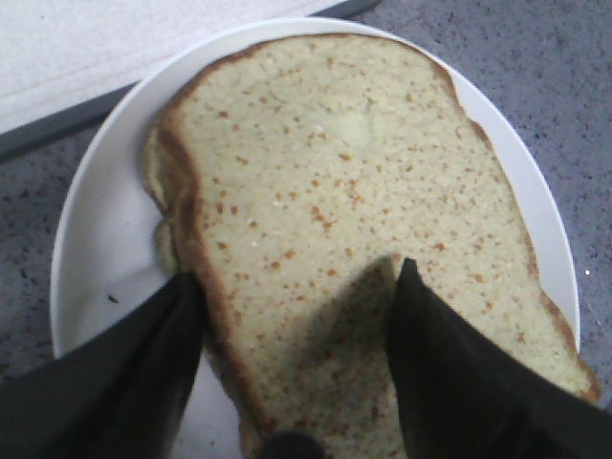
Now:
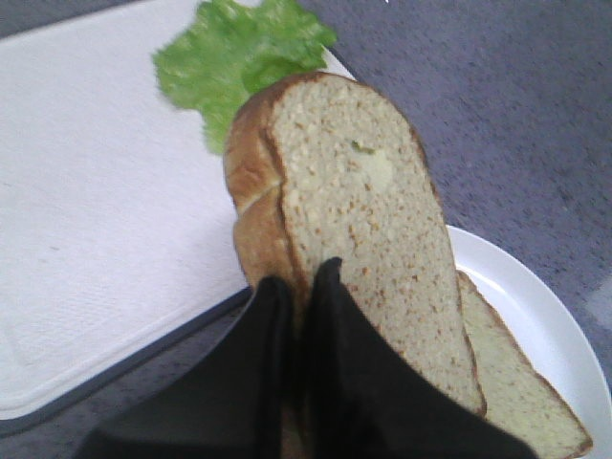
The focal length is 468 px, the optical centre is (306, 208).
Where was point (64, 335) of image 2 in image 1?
out of view
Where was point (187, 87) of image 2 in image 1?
out of view
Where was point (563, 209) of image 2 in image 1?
[556, 54]
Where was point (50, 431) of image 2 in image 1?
out of view
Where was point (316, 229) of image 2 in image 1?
moved
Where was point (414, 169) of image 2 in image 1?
moved
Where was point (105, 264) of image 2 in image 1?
out of view
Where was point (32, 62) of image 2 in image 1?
out of view
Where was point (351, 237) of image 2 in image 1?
moved
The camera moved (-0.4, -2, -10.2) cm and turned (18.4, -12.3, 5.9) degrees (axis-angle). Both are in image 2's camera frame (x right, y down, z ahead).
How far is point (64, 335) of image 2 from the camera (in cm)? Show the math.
Match in image 1: out of view, so can't triangulate
Depth by eye ≈ 23.2 cm
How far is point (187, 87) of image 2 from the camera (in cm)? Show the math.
Match in image 1: out of view, so can't triangulate
Depth by eye ≈ 31.5 cm
